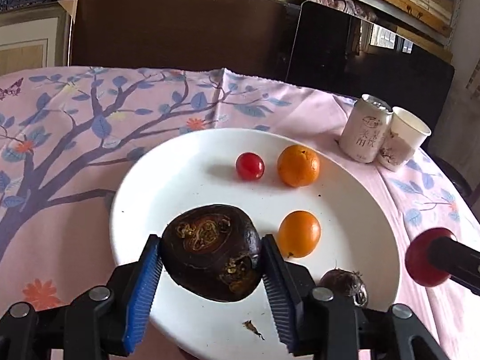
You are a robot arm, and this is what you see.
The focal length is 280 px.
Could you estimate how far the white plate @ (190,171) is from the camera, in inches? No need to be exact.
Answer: 11
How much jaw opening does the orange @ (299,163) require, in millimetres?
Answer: 45
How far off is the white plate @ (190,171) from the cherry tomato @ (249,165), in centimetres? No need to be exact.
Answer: 6
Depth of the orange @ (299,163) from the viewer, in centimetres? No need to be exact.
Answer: 27
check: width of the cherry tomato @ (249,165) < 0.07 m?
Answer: yes
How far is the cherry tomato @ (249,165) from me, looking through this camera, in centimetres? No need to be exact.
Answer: 28
